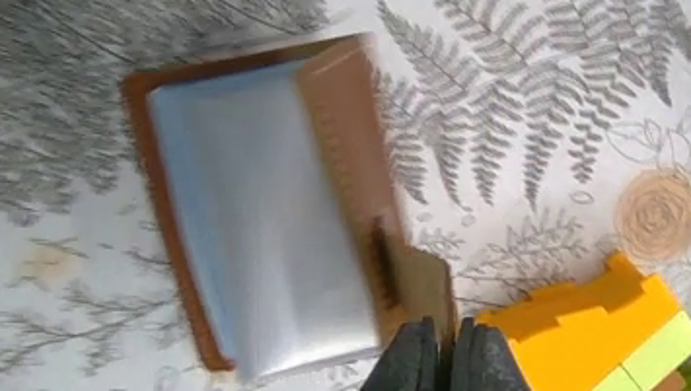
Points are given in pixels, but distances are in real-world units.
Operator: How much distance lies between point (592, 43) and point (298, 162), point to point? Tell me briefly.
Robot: About 160 millimeters.
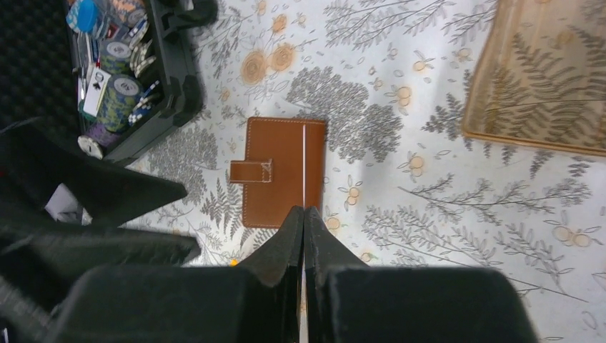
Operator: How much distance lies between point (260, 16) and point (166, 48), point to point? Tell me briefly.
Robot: About 120 millimeters.
